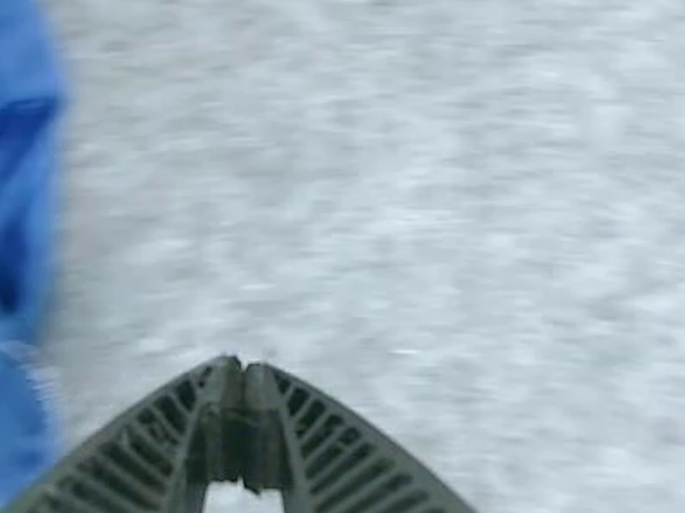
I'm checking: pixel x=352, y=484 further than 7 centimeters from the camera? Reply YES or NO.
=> YES
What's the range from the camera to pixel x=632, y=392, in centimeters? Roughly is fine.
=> 21 centimeters
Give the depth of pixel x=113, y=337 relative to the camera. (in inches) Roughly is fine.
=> 8 inches
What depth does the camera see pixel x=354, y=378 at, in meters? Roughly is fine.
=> 0.21 meters
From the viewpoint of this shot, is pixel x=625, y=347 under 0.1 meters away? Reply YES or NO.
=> NO
